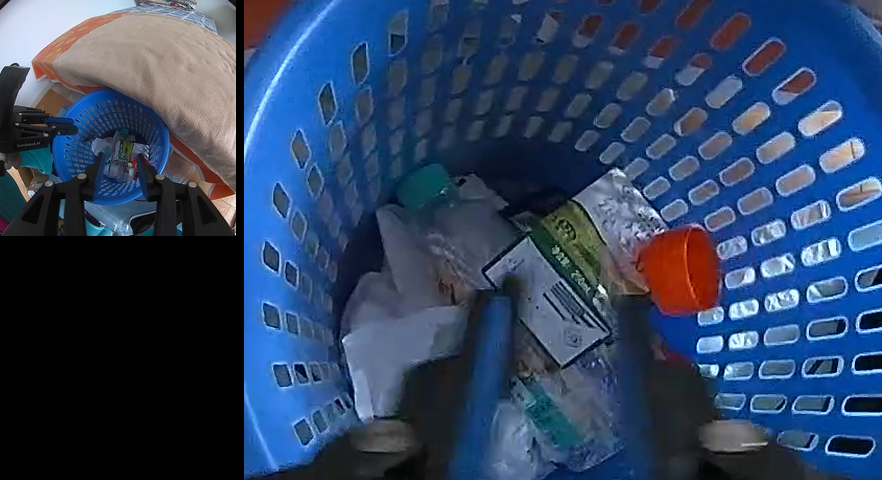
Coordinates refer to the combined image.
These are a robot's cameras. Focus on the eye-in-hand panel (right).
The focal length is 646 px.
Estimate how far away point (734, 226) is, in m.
0.328
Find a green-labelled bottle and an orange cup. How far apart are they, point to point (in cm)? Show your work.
Green-labelled bottle: pixel (563, 285), depth ≈ 29.0 cm
Orange cup: pixel (683, 269), depth ≈ 31.3 cm
Gap in the image plane ≈ 6.0 cm
Depth gap = 31.3 − 29.0 = 2.3 cm
Distance = √(gap in the image plane² + depth gap²) = √(6.0² + 2.3²) = 6.4 cm
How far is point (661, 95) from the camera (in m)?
0.309
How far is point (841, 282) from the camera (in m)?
0.255
